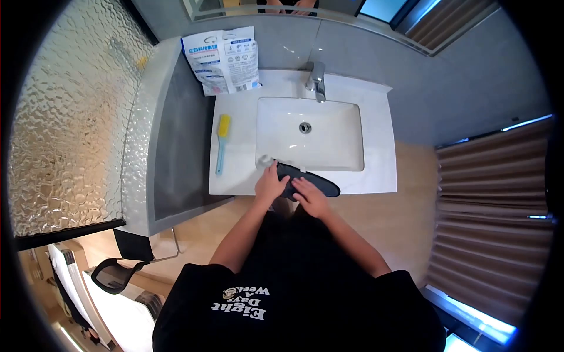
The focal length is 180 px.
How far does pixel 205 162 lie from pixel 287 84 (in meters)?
0.503

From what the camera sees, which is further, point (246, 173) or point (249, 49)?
point (246, 173)

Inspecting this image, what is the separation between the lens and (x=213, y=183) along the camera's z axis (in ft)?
2.110

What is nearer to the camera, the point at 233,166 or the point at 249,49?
the point at 249,49

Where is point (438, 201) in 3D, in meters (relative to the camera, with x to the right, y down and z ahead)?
(1.881, 0.298, 1.600)

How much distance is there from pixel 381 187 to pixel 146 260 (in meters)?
1.443

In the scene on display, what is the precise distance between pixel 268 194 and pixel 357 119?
0.524 meters

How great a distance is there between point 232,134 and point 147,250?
977mm

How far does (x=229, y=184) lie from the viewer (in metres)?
0.649

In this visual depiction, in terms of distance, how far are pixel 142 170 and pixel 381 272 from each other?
2.285 ft

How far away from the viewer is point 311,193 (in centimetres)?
59.7

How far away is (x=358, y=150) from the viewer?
72.9cm

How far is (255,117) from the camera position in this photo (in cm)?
67.5

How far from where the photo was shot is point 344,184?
68.1 cm

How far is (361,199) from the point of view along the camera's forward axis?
4.986 feet

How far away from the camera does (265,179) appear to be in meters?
0.582

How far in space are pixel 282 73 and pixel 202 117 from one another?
15.91 inches

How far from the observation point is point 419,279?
1600 millimetres

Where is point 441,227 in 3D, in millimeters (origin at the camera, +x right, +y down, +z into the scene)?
(1931, 628, 1525)

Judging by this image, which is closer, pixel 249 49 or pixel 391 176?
pixel 249 49

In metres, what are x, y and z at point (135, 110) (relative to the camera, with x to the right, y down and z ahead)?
(-0.414, -0.184, 0.349)
